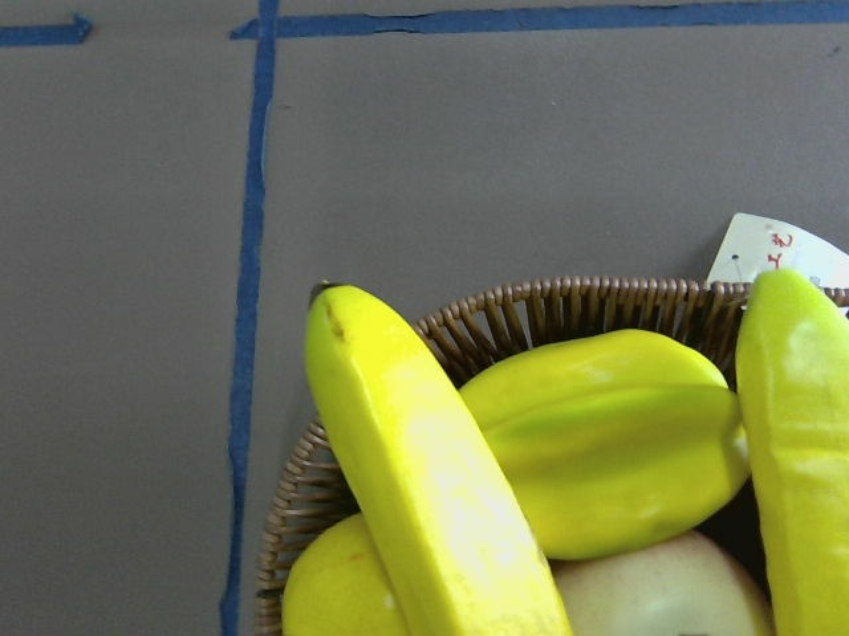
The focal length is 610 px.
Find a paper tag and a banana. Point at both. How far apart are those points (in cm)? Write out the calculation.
Paper tag: pixel (759, 244), depth ≈ 24.3 cm
Banana: pixel (464, 562), depth ≈ 15.2 cm
Offset in the image plane ≈ 15.2 cm
Depth offset = 24.3 - 15.2 = 9.1 cm
Total distance = √(offset in the image plane² + depth offset²) = √(15.2² + 9.1²) = 17.7 cm
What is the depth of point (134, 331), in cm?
27.8
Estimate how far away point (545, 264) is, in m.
0.260
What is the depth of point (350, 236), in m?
0.270
